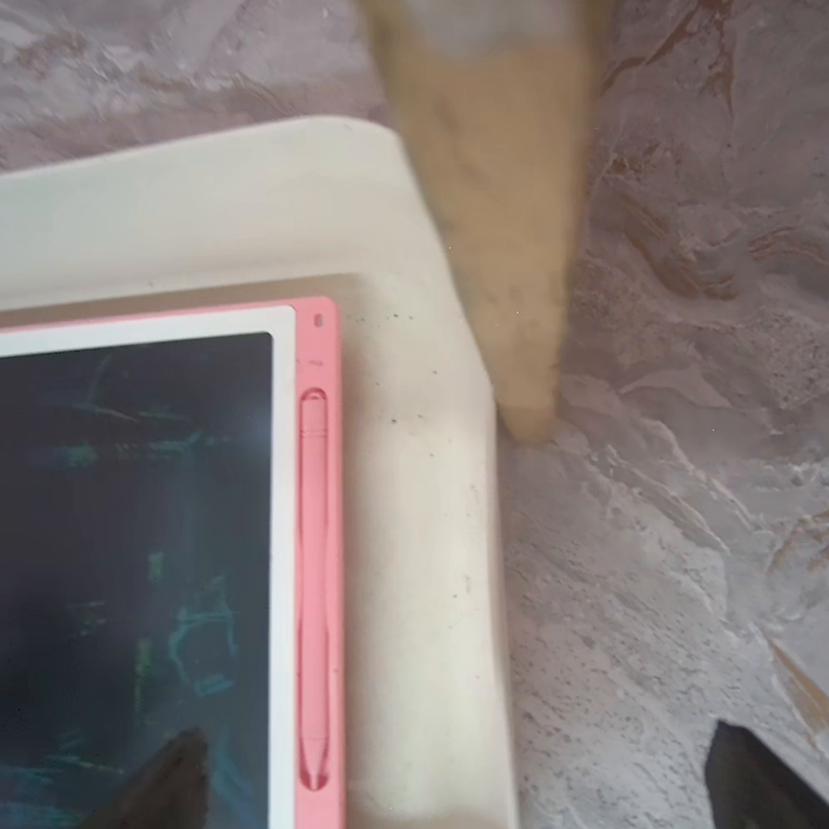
* **gripper advance to level with the tablet @ (6, 564):** 11.0 cm
* **the tablet @ (6, 564) side-to-side offset:** 17.4 cm left
